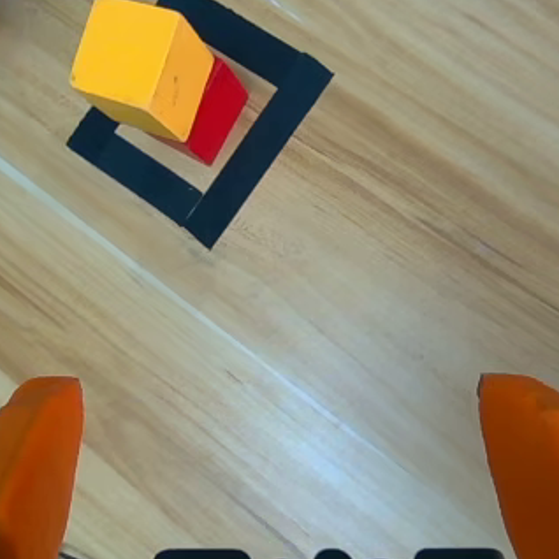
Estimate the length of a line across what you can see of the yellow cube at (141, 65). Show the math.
Real size ≈ 5.5 cm
Edge pixels: (80, 45), (208, 88)
Size in the image = √((208 - 80)² + (88 - 45)²) = 135 px
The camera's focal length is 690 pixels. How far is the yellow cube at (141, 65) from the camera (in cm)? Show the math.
Depth = focal length × real size / size in the image = 690 × 5.5 / 135 = 28.1 cm
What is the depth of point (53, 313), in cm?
36.4
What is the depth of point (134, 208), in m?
0.353
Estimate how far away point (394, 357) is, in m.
0.315
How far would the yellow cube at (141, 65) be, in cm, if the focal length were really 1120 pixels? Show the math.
Depth = focal length × real size / size in the image = 1120 × 5.5 / 135 = 45.6 cm
